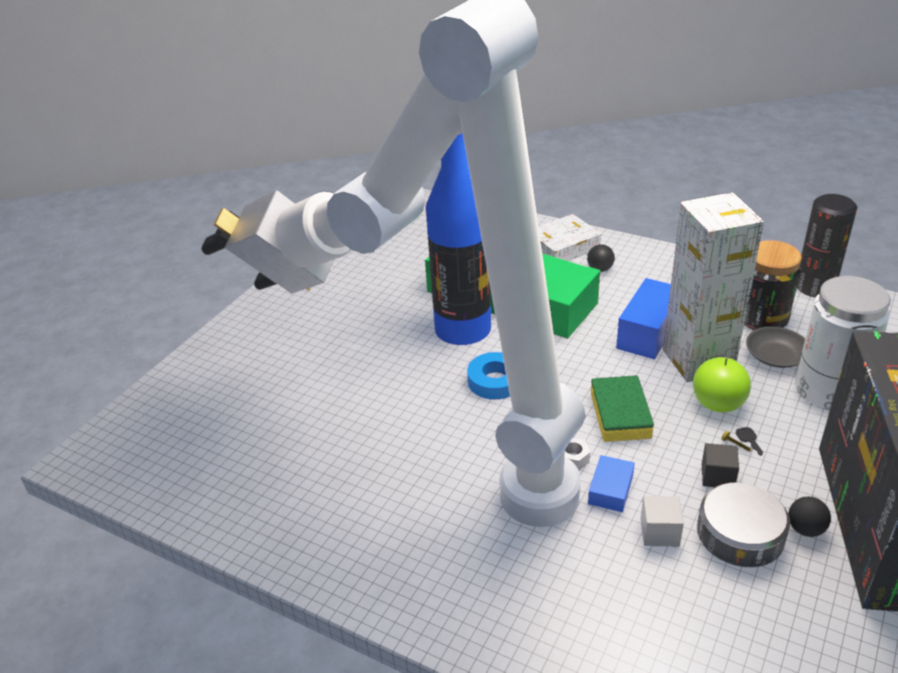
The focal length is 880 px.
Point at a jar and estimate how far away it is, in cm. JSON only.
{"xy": [834, 330], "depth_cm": 95.5}
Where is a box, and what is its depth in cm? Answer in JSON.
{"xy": [710, 281], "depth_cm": 98.3}
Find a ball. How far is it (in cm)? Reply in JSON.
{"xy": [809, 516], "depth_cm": 85.7}
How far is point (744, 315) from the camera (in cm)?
102.7
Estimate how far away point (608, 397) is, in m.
1.022
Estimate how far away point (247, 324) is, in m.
1.211
